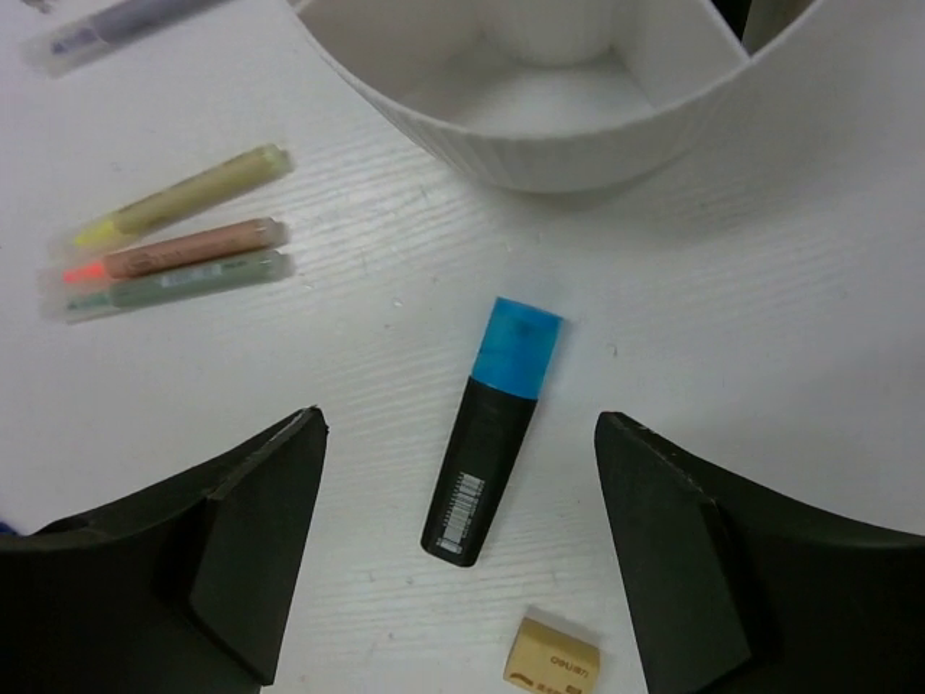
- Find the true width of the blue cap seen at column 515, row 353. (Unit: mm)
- 26mm.
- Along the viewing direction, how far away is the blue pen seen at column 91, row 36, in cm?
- 25.0cm.
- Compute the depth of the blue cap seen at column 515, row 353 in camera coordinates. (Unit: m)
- 0.208m.
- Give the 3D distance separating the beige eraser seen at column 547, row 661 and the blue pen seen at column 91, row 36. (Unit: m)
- 0.326m.
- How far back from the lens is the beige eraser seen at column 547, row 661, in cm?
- 21.5cm.
